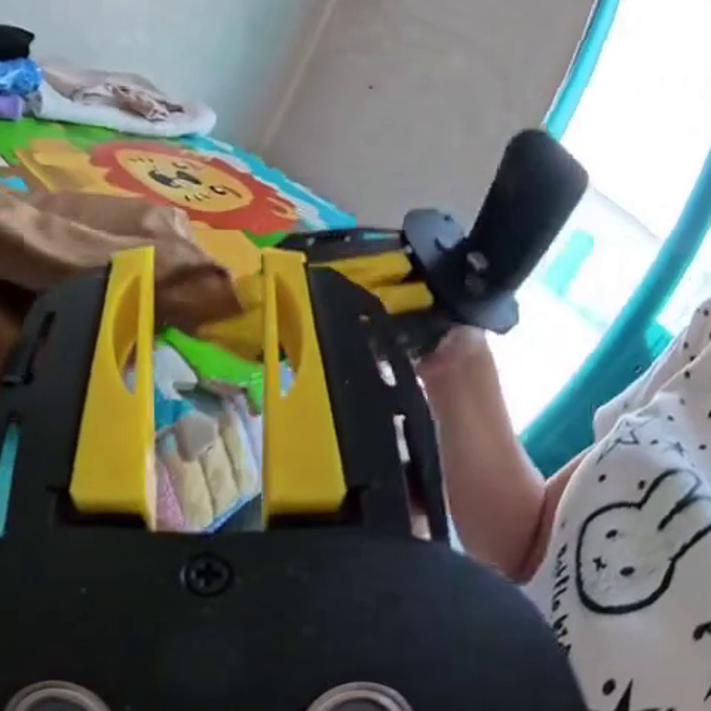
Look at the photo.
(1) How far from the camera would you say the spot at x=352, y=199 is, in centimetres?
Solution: 191.7 centimetres
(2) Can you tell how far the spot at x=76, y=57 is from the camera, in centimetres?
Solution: 78.3 centimetres
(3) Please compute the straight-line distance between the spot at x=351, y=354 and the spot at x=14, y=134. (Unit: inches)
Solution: 29.7 inches
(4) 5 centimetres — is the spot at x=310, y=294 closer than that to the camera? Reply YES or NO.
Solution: NO
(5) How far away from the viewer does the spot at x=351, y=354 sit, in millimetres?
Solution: 93 millimetres
